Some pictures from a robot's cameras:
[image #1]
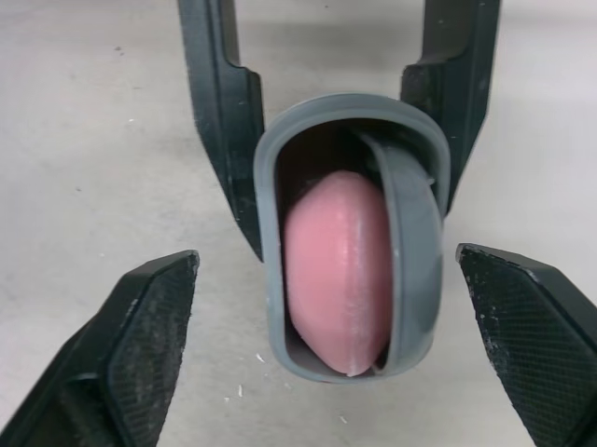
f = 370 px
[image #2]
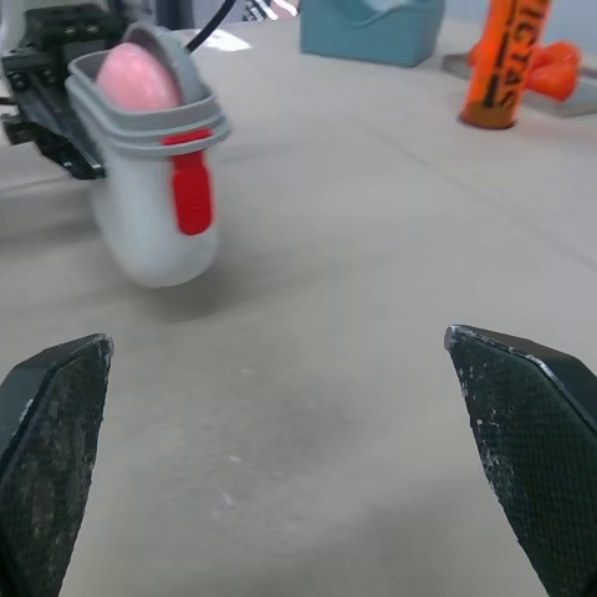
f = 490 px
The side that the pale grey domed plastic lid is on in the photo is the left.
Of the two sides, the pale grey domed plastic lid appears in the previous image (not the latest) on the right.
